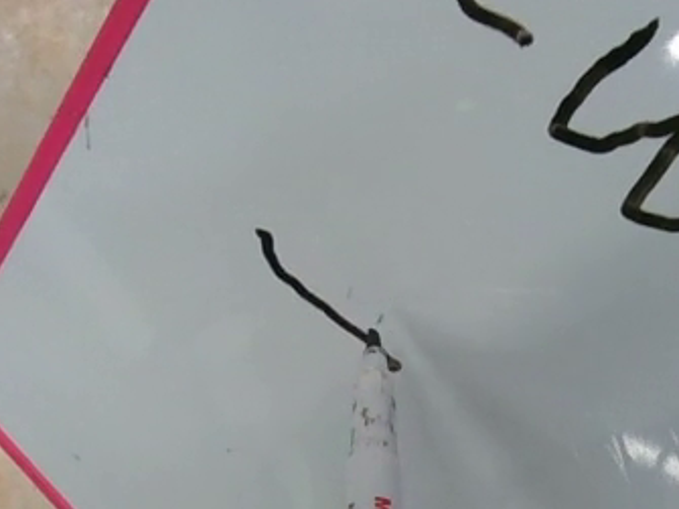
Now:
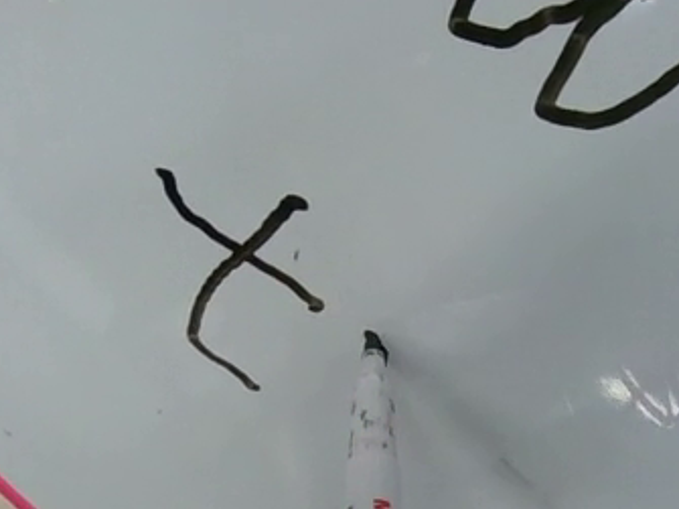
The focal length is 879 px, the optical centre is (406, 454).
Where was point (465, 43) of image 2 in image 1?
[562, 146]
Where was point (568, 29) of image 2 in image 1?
[659, 143]
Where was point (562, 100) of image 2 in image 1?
[647, 204]
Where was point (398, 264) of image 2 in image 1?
[477, 335]
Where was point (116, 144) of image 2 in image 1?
[210, 201]
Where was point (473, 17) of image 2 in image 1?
[572, 124]
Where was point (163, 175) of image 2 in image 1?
[261, 235]
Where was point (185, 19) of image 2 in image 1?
[303, 101]
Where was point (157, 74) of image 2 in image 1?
[270, 146]
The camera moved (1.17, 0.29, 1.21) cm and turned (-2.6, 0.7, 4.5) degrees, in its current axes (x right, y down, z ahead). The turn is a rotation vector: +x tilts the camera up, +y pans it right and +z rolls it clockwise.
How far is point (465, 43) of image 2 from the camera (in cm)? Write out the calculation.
Same point in image 1: (562, 146)
Lens distortion: small
Without the rotation = (562, 146) rotated by (2.6, -0.7, -4.5) degrees = (527, 90)
Disparity in x = 527 − 465 = 62 px
Pixels from centre = 527 − 406 = 121 px
Depth = (focal length × move right − pixels from centre × move ahead) ÷ disparity = (879 × 1.17 − 121 × 1.21) ÷ 62 = (1028.43 − 146.41) ÷ 62 = 882.02 ÷ 62 = 14.2 cm
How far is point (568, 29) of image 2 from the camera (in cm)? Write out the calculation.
Same point in image 1: (659, 143)
Lens distortion: small
Without the rotation = (659, 143) rotated by (2.6, -0.7, -4.5) degrees = (625, 80)
Disparity in x = 625 − 568 = 57 px
Pixels from centre = 625 − 406 = 219 px
Depth = (focal length × move right − pixels from centre × move ahead) ÷ disparity = (879 × 1.17 − 219 × 1.21) ÷ 57 = (1028.43 − 264.99) ÷ 57 = 763.44 ÷ 57 = 13.4 cm
